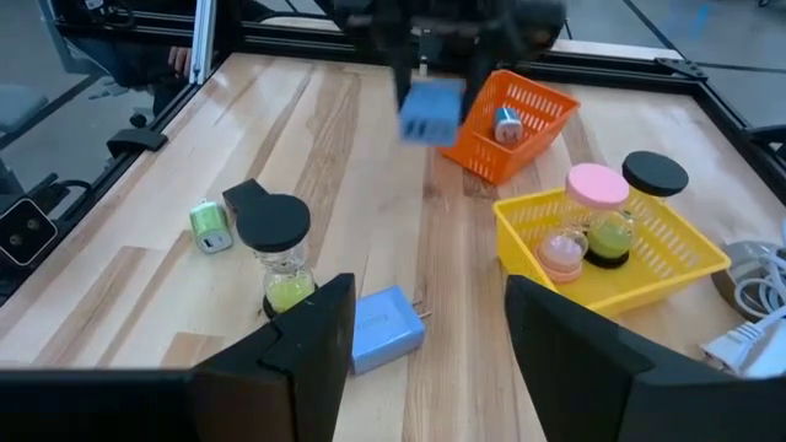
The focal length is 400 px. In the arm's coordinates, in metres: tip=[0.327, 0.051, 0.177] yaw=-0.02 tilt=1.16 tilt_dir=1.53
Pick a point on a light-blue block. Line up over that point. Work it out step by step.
Light-blue block: at (388, 324)
Going straight down, the gripper lands: below the image
Offset right in the image: about -0.006 m
Offset up in the image: about 0.089 m
Image right, in the arm's axes = (cos(yaw), sin(yaw)) = (cos(-0.02), sin(-0.02)) = (1.000, -0.020)
Image up, in the arm's axes = (-sin(yaw), cos(yaw)) = (0.020, 1.000)
Move = offset right * image right + offset up * image up = -0.006 * (1.000, -0.020) + 0.089 * (0.020, 1.000) = (-0.004, 0.089) m
Target = tip + move = (0.327, 0.051) + (-0.004, 0.089) = (0.323, 0.140) m
Distance to move = sqrt((-0.004)^2 + 0.089^2) = 0.089 m
Lined up before the move (within 0.02 m)? 0.089 >= 0.02, so no
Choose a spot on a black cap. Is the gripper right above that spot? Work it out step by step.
Black cap: at (653, 172)
Going straight down, the gripper lands: below the image
Offset right in the image: about 0.192 m
Offset up in the image: about 0.181 m
Image right, in the arm's axes = (cos(yaw), sin(yaw)) = (cos(-0.02), sin(-0.02)) = (1.000, -0.020)
Image up, in the arm's axes = (-sin(yaw), cos(yaw)) = (0.020, 1.000)
Move = offset right * image right + offset up * image up = 0.192 * (1.000, -0.020) + 0.181 * (0.020, 1.000) = (0.196, 0.177) m
Target = tip + move = (0.327, 0.051) + (0.196, 0.177) = (0.523, 0.228) m
Distance to move = sqrt(0.196^2 + 0.177^2) = 0.264 m
Lined up (within 0.02 m)? 0.264 >= 0.02, so no
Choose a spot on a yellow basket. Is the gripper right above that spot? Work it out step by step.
Yellow basket: at (676, 257)
Going straight down, the gripper lands: below the image
Offset right in the image: about 0.239 m
Offset up in the image: about 0.159 m
Image right, in the arm's axes = (cos(yaw), sin(yaw)) = (cos(-0.02), sin(-0.02)) = (1.000, -0.020)
Image up, in the arm's axes = (-sin(yaw), cos(yaw)) = (0.020, 1.000)
Move = offset right * image right + offset up * image up = 0.239 * (1.000, -0.020) + 0.159 * (0.020, 1.000) = (0.242, 0.154) m
Target = tip + move = (0.327, 0.051) + (0.242, 0.154) = (0.569, 0.205) m
Distance to move = sqrt(0.242^2 + 0.154^2) = 0.287 m
Lined up (within 0.02 m)? 0.287 >= 0.02, so no
